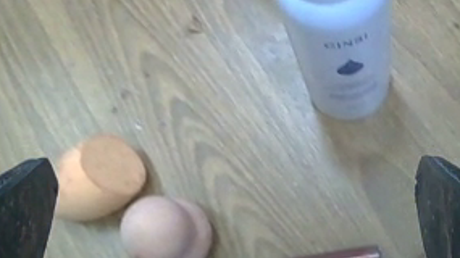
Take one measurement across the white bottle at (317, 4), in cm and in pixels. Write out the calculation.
Real size ≈ 3.9 cm
Edge pixels: (278, 4), (389, 4)
Size in the image = 389 - 278 = 111 px
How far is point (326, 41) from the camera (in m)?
0.231
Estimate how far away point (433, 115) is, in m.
0.324
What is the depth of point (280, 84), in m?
0.345
